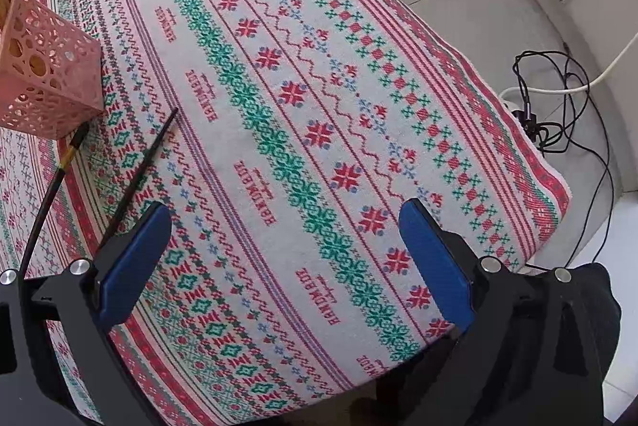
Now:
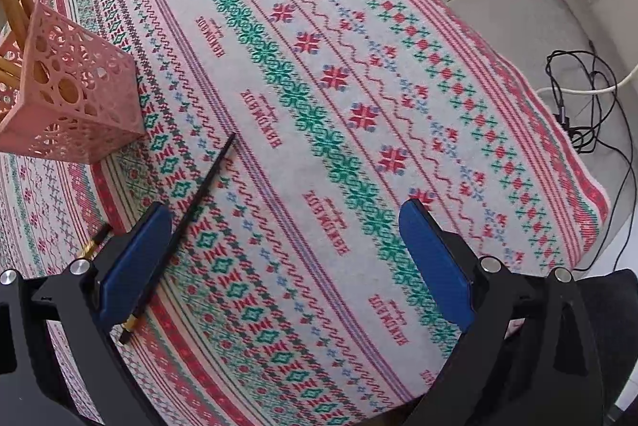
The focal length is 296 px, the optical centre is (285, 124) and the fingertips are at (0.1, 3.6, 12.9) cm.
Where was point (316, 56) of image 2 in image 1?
[254, 39]
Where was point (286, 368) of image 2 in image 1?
[220, 341]
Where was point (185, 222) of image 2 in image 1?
[131, 190]
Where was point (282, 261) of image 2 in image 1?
[214, 229]
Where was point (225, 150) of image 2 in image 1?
[168, 124]
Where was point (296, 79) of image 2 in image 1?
[234, 60]
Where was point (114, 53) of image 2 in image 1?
[82, 38]
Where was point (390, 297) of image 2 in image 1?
[318, 272]
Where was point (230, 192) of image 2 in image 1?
[171, 162]
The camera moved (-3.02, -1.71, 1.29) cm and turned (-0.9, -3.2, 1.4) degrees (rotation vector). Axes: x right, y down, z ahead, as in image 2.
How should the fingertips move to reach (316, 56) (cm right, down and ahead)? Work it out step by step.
Match in image 1: (254, 39)
Lens distortion: small
Without the rotation = (254, 39) rotated by (0.9, 3.2, -1.4) degrees = (268, 35)
Shift in x = 268 − 316 = -48 px
Pixels from centre = 268 − 285 = -17 px
Depth = (focal length × move right − pixels from centre × move ahead) ÷ shift = (296 × (-3.02) − (-17) × 1.29) ÷ (-48) = (-893.92 − (-21.93)) ÷ (-48) = -871.99 ÷ (-48) = 18.2 cm
Right of the camera ≈ 2.0 cm
Down from the camera ≈ -4.3 cm
From the fingertips = (right, down, depth) − fingertips = (2.0, -4.3, 18.2) − (0.1, 3.6, 12.9) = (1.9, -7.9, 5.3) cm
Between the fingers? no
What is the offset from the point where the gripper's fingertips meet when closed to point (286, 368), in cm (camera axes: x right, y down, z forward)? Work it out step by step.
Match in image 1: (220, 341)
Lens distortion: too large to triangulate
Depth by eye ≈ 13.8 cm
Right of the camera ≈ 0.1 cm
Down from the camera ≈ 15.3 cm
From the fingertips = (right, down, depth) − fingertips = (0.1, 15.3, 13.8) − (0.1, 3.6, 12.9) = (0.0, 11.7, 0.9) cm
Between the fingers? no
